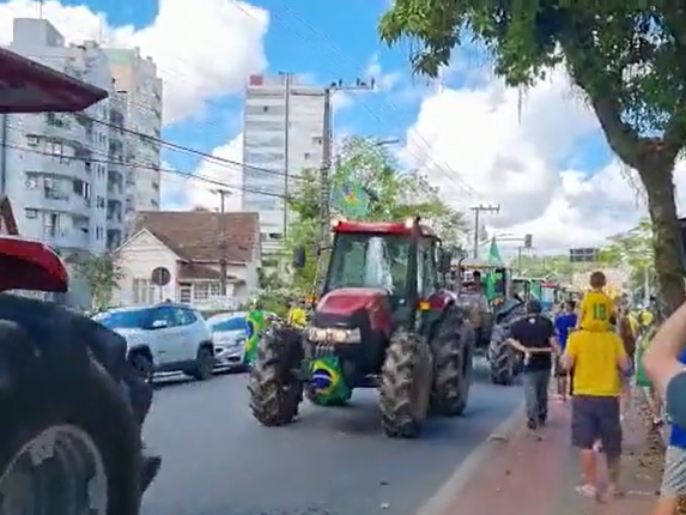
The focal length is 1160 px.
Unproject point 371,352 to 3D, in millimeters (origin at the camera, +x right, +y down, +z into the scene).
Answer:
(364, 1207, 14763)

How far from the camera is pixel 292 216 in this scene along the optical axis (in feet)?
156

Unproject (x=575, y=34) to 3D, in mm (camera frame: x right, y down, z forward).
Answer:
(1906, -1832, 9579)

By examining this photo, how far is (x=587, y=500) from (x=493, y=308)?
1726cm

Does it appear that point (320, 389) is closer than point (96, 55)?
Yes

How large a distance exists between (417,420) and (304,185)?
3043 centimetres

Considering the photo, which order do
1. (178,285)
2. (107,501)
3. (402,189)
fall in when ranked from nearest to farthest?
(107,501), (402,189), (178,285)

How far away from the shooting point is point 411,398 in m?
13.9

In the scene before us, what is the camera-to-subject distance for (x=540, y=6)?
28.8 ft

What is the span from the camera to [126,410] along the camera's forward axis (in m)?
4.64

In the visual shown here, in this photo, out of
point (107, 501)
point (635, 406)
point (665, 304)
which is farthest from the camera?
point (635, 406)

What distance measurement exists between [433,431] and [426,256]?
255 cm

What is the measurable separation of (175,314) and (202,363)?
127 cm

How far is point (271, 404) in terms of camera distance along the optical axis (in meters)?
14.7

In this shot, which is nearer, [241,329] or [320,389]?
[320,389]

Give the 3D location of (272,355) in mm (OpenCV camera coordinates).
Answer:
(-894, 1235, 14724)

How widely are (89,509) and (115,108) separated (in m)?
63.3

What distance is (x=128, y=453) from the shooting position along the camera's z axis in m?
4.67

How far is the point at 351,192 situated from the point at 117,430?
36.6m

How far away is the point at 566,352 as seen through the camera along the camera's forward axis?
10.4 metres

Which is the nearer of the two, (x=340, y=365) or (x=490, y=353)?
(x=340, y=365)

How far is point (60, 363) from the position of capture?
4.23 metres

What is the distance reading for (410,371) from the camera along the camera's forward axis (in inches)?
542
